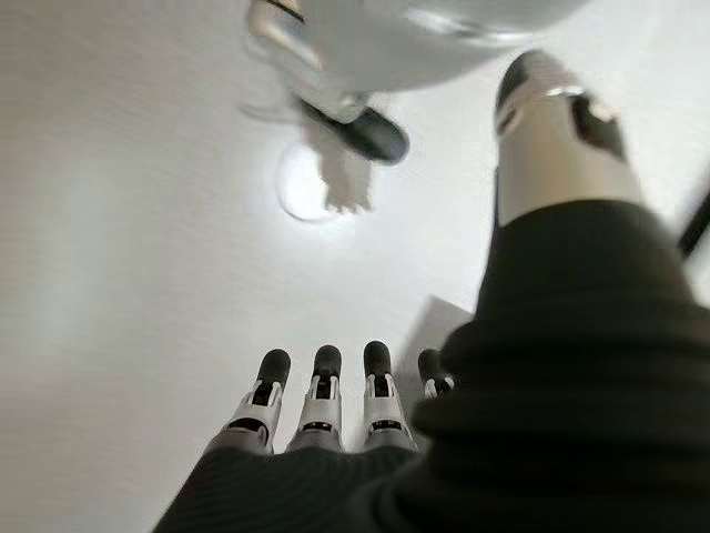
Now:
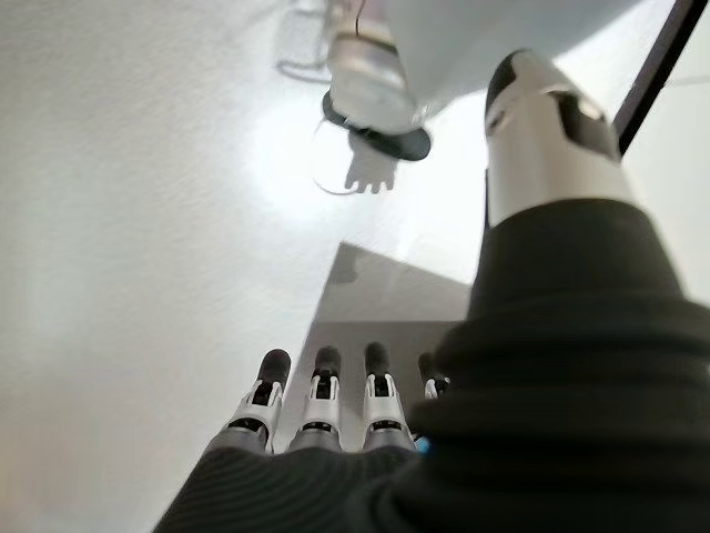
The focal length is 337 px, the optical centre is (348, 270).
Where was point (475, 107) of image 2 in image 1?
hidden
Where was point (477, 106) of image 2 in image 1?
hidden
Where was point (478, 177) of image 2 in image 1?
hidden
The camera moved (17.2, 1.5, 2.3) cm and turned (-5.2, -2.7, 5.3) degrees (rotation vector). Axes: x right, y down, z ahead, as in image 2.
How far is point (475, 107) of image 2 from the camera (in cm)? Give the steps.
In image 1: hidden, so can't triangulate
Depth: about 47.1 cm
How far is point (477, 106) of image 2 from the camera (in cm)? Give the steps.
In image 1: hidden, so can't triangulate
Depth: about 47.1 cm
